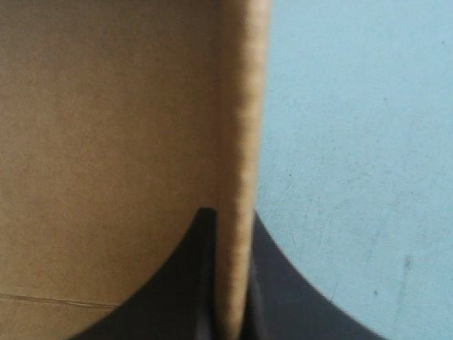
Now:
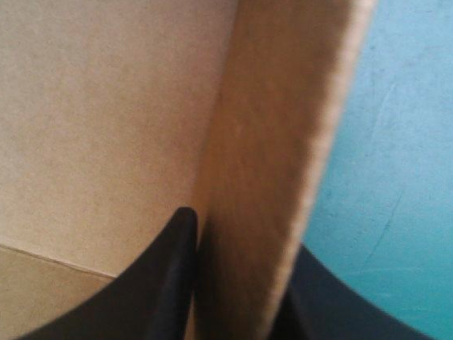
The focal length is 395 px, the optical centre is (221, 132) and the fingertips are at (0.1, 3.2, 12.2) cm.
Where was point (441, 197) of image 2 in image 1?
[358, 284]
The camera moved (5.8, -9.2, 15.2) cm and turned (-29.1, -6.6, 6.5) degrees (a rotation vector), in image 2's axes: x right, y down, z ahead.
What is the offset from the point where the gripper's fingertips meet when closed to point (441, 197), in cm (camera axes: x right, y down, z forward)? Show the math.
Same point in image 1: (358, 284)
Lens distortion: small
With the camera's turn undone = (358, 284) rotated by (29.1, 6.6, -6.5) degrees = (409, 59)
Disparity in y = 59 - 197 = -138 px
Pixels from centre = 59 - 132 = -73 px
Depth = (focal length * move down - pixels from centre * move ahead) / disparity = (395 * (-9.2) - (-73) * 15.2) / (-138) = (-3634 - (-1109.6)) / (-138) = -2524.4 / (-138) = 18.3 cm
Right of the camera ~ 10.0 cm
Down from the camera ~ 3.0 cm
From the fingertips = (right, down, depth) - fingertips = (10.0, 3.0, 18.3) - (0.1, 3.2, 12.2) = (9.9, -0.2, 6.1) cm
Between the fingers? no
